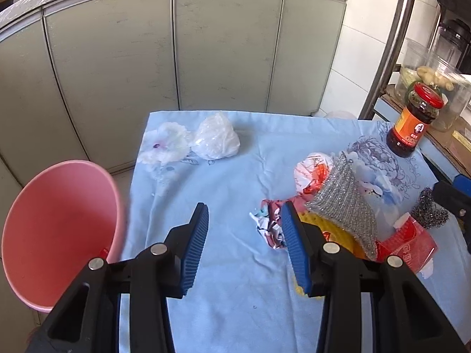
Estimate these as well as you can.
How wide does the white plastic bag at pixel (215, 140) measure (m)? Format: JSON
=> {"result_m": 0.058}
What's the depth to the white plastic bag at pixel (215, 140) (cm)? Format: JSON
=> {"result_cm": 27.4}
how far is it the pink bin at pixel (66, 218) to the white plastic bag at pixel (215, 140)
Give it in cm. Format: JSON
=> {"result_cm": 31.8}
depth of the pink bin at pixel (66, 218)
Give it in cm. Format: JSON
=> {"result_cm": 28.1}
